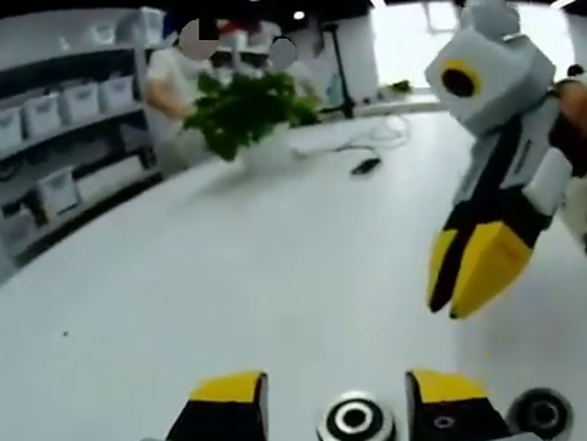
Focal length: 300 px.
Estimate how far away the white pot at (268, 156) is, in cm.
81.2
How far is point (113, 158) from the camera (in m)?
2.22
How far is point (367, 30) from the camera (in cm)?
440.9
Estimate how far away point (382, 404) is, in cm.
15.0
